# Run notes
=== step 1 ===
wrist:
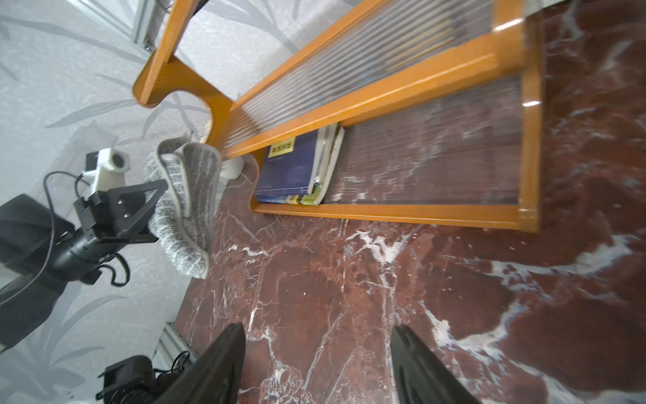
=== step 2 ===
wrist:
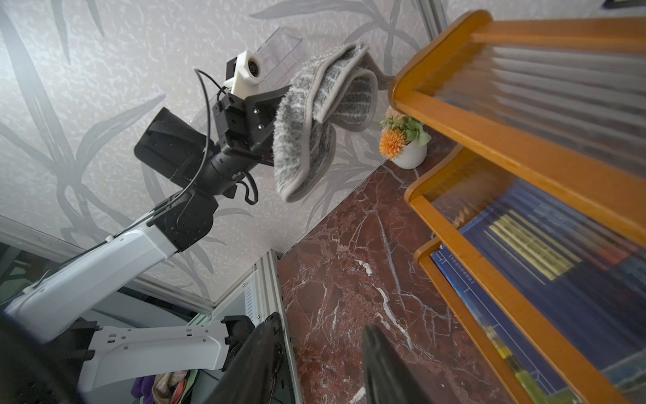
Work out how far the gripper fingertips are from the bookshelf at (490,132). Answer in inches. 6.2 inches
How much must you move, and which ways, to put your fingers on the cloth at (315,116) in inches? left: 0.1 inches, then up: 2.4 inches, then forward: 6.6 inches
